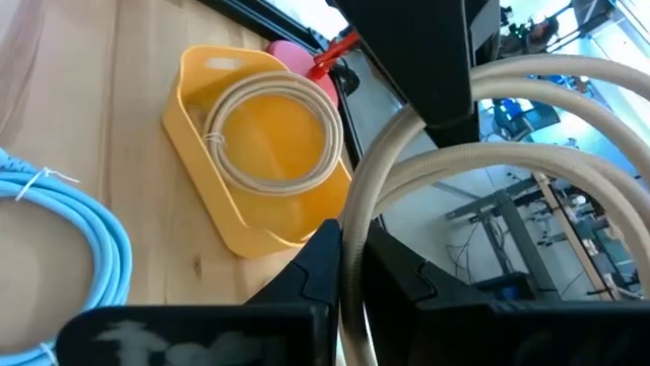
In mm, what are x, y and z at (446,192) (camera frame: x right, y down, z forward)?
(1229, 117, 3297)

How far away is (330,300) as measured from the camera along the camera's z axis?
0.198 feet

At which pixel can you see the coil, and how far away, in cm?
[354, 220], 9.5 cm

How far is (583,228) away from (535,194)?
1.420 feet

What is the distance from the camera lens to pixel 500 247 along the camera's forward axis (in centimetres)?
274.8

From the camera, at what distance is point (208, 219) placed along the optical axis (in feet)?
1.030

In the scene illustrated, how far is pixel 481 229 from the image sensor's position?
3021mm

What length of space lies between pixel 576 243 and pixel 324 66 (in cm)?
251.2

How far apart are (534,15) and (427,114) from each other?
4491mm

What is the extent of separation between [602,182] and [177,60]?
0.397 meters

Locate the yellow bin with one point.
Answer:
(236, 207)

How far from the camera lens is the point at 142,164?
291mm

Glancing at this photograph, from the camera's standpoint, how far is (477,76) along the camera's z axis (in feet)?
0.320

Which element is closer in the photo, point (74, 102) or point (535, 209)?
point (74, 102)

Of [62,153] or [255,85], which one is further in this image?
[255,85]

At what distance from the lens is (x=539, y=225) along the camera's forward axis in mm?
2782

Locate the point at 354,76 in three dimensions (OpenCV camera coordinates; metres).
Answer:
(0.060, -0.201, 0.636)

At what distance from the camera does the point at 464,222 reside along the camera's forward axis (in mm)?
3134

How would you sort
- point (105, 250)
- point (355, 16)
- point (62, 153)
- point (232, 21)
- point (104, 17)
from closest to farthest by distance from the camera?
point (355, 16) → point (105, 250) → point (62, 153) → point (104, 17) → point (232, 21)
